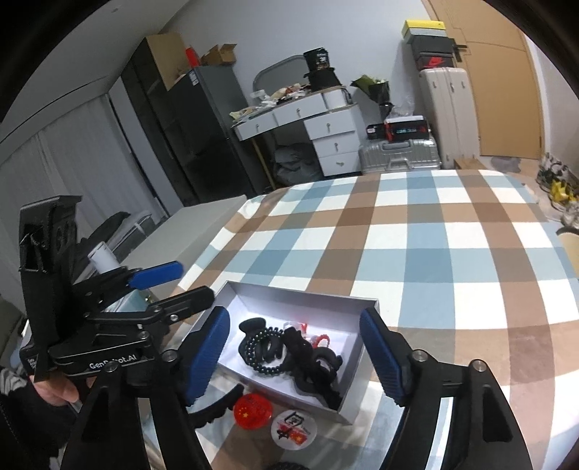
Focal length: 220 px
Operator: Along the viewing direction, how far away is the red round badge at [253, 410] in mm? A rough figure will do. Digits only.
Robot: 175
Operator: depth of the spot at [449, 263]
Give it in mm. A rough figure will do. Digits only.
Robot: 234
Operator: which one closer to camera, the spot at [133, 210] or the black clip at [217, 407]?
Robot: black clip at [217, 407]
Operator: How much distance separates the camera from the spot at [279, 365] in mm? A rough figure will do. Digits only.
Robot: 206
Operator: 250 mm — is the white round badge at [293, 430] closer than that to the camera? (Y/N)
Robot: Y
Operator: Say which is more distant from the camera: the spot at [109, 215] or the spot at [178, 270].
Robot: spot at [109, 215]
